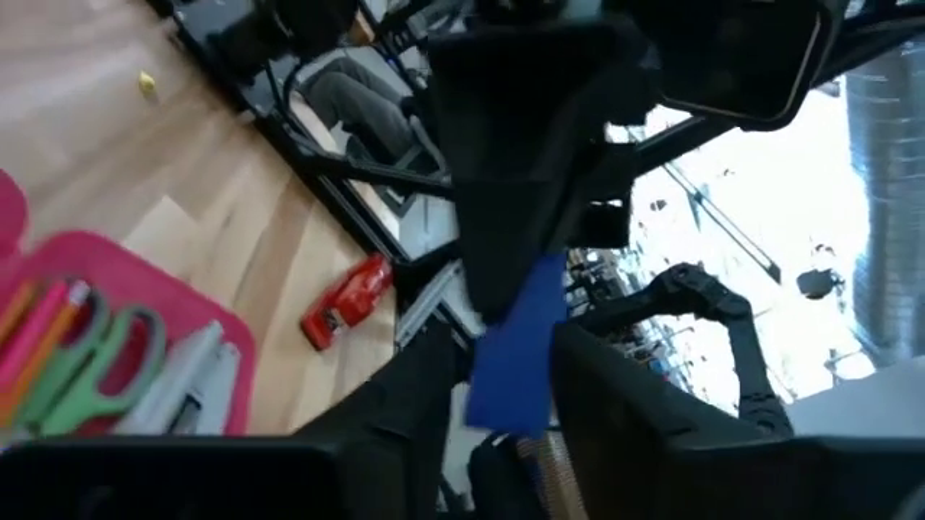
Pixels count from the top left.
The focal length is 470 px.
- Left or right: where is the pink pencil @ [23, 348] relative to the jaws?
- left
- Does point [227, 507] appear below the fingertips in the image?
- yes
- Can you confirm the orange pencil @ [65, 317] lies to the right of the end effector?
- no
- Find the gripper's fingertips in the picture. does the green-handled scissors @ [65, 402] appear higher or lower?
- lower
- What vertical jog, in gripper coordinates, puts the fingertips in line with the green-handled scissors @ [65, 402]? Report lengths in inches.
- down by 3.5 inches
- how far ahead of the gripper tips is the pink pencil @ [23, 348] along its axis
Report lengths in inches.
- about 4.1 inches
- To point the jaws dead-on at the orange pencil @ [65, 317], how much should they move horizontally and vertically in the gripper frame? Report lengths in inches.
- left by 8.9 inches / down by 2.2 inches
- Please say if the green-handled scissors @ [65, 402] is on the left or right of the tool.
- left
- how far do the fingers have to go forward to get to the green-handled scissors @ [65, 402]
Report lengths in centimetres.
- about 9.8 centimetres
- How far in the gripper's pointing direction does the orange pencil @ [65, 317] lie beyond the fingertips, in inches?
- about 5.0 inches
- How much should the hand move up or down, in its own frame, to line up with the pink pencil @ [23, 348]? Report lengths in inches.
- down by 2.5 inches
